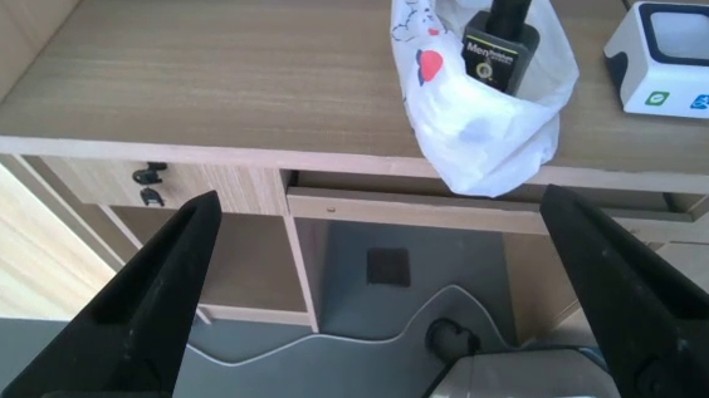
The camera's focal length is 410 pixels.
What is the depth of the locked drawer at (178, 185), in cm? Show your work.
Real span ≈ 28.7 cm
Opposite edges: (60, 179), (284, 192)
Span in the image = sqrt((284 - 60)^2 + (192 - 179)^2) = 224 px
Distance from the camera = focal length * real span / span in the image = 410 * 28.7 / 224 = 52.5 cm
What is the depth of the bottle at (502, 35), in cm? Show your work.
Real span ≈ 6.4 cm
Opposite edges: (468, 24), (537, 46)
Span in the image = sqrt((537 - 468)^2 + (46 - 24)^2) = 72 px
Distance from the camera = focal length * real span / span in the image = 410 * 6.4 / 72 = 36.4 cm
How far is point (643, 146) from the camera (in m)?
0.424
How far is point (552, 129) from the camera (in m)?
0.402
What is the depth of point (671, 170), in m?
0.407
